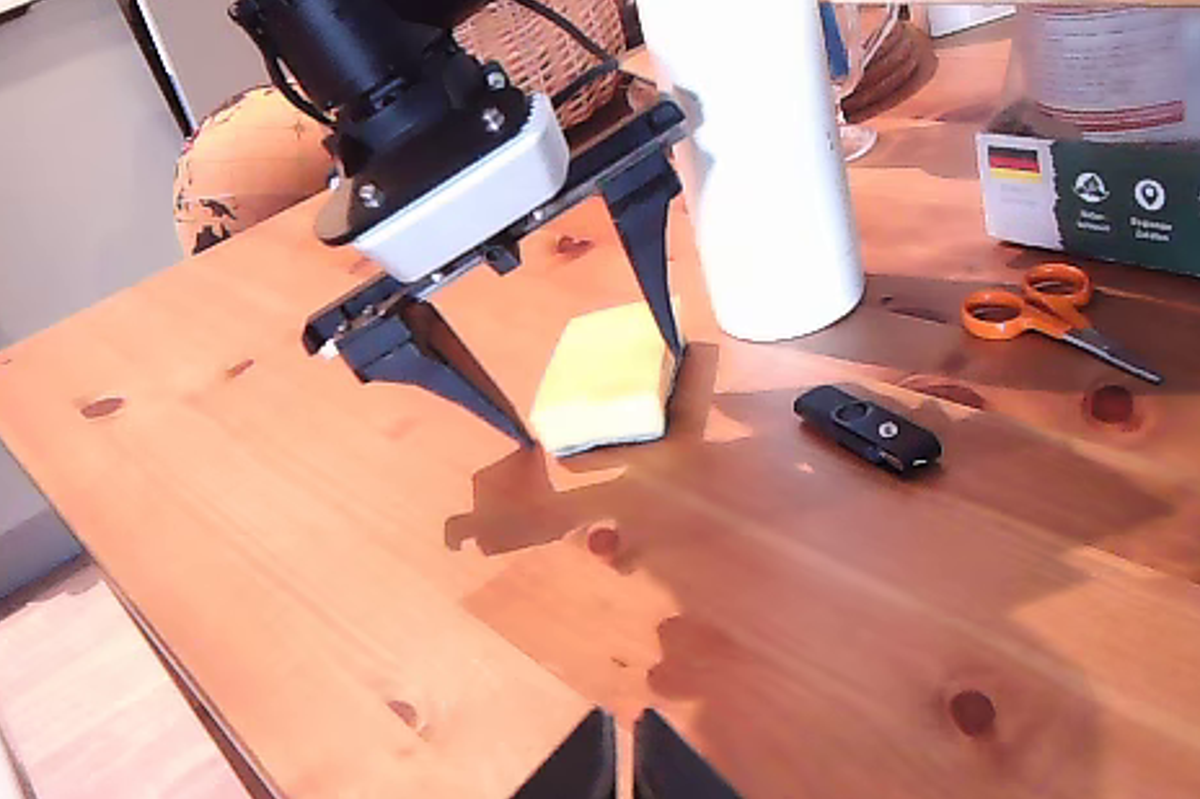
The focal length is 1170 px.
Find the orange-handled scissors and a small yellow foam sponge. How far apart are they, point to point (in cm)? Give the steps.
Orange-handled scissors: pixel (1056, 298), depth ≈ 48.0 cm
Small yellow foam sponge: pixel (606, 383), depth ≈ 49.3 cm
Gap across the image ≈ 18.6 cm
Depth gap = 49.3 − 48.0 = 1.3 cm
Total distance = √(gap across the image² + depth gap²) = √(18.6² + 1.3²) = 18.6 cm
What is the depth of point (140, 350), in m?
0.773
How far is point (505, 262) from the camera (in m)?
0.451
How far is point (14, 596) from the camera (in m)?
2.116
